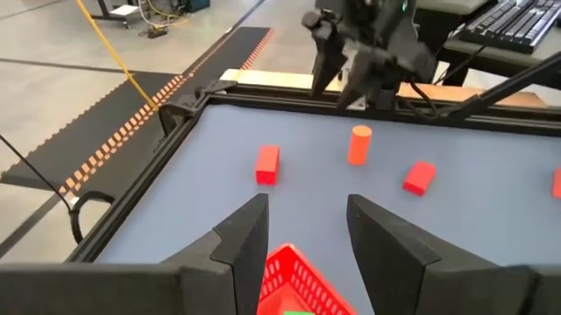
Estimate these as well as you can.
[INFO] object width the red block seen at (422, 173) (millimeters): 31
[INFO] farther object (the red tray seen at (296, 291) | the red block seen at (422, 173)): red block
